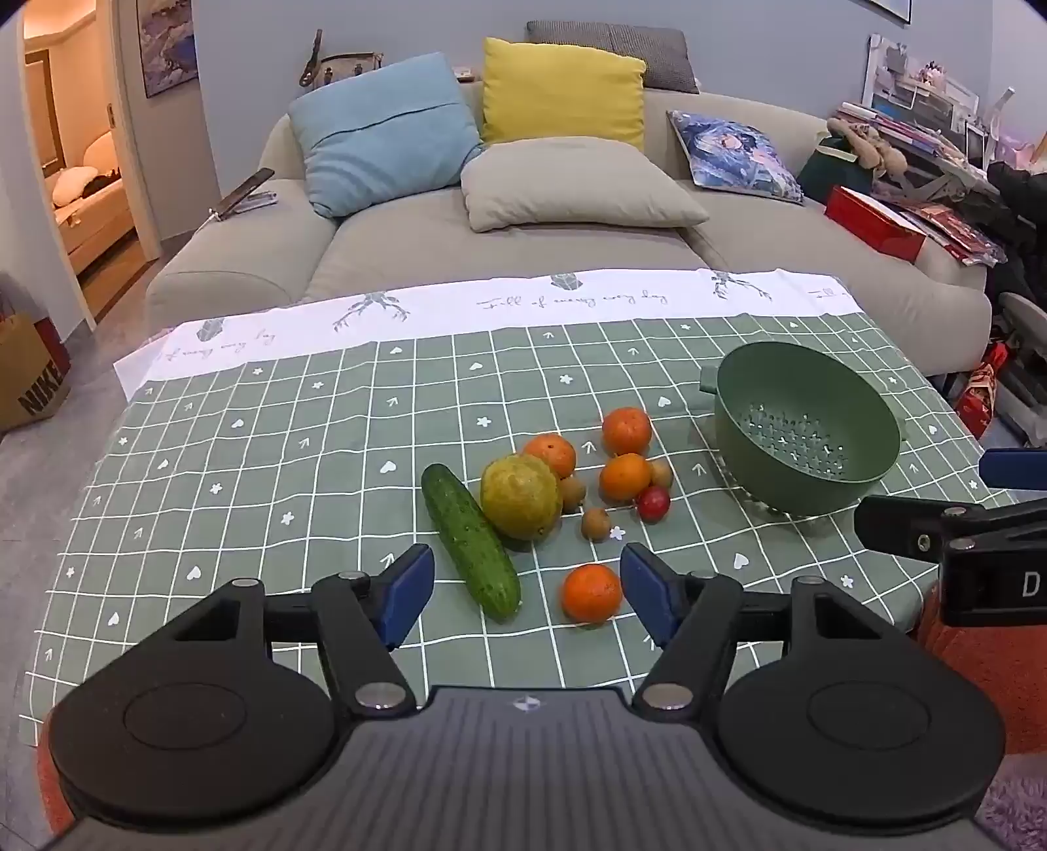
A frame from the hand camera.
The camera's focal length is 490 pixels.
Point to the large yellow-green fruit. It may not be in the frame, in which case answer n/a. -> (520, 495)
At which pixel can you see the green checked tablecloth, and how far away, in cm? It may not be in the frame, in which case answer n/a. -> (262, 459), 45 centimetres
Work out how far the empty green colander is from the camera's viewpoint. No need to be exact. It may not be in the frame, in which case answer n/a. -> 48 centimetres
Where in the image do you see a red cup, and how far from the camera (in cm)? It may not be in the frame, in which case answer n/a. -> n/a
